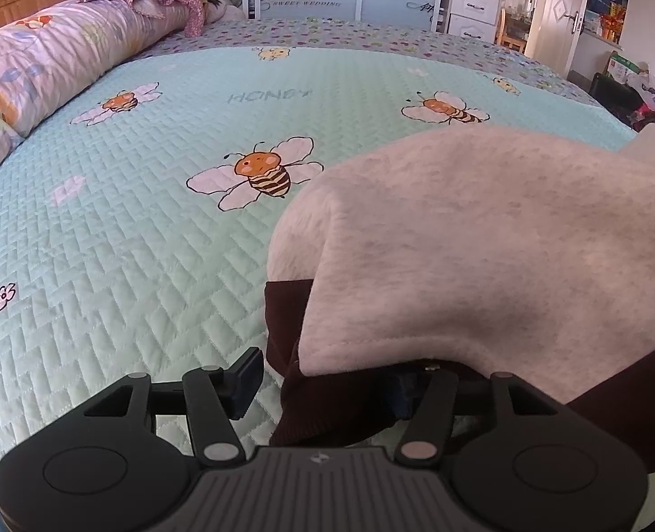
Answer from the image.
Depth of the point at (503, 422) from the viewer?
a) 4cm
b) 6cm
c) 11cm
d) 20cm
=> b
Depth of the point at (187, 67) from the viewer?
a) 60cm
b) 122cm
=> a
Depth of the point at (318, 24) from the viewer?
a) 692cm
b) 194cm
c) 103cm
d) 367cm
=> c
